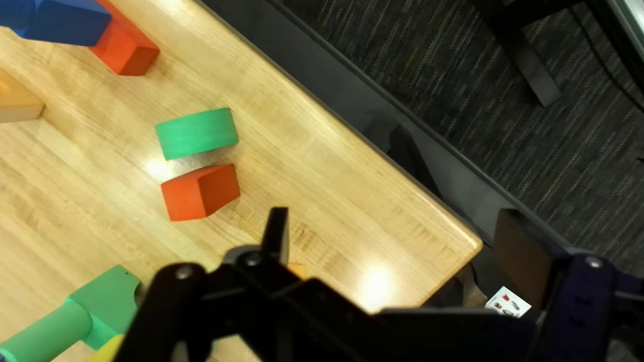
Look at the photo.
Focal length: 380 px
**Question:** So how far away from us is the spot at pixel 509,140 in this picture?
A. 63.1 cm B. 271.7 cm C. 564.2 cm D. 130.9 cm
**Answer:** D. 130.9 cm

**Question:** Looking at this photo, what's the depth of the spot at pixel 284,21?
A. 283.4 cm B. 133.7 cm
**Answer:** B. 133.7 cm

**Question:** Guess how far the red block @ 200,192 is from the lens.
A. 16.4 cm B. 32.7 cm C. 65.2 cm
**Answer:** B. 32.7 cm

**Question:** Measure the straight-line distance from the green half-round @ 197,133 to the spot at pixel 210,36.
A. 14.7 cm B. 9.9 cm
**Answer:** B. 9.9 cm

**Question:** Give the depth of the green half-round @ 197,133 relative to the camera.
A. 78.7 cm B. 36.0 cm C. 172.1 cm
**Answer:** B. 36.0 cm

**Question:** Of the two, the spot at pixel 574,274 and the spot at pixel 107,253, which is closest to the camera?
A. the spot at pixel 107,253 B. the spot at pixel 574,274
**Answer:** B. the spot at pixel 574,274

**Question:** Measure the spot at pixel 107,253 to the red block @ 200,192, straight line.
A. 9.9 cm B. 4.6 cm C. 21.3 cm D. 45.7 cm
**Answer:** C. 21.3 cm

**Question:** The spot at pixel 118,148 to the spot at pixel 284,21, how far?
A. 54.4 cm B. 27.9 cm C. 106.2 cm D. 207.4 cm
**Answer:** C. 106.2 cm

